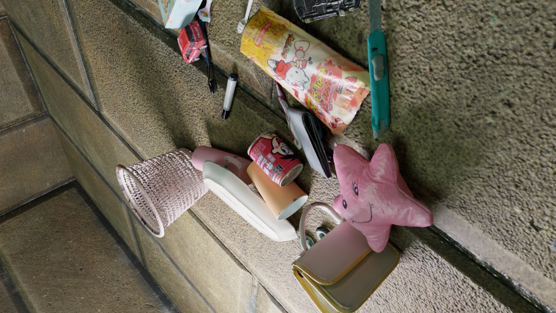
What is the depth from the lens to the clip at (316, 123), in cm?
67.5
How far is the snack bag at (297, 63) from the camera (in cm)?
60.5
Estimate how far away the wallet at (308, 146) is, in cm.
67.6
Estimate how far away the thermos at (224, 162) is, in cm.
94.0
